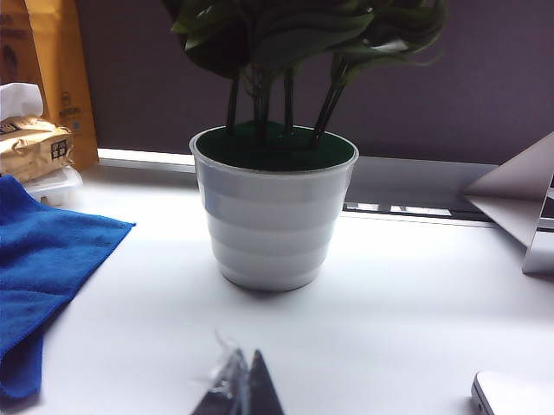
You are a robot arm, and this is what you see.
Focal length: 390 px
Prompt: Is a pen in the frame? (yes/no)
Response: No.

Prompt: From the jaws, how far left or right is the blue cloth at x=42, y=268? Tell me briefly.
Response: Should be 22.9 cm left.

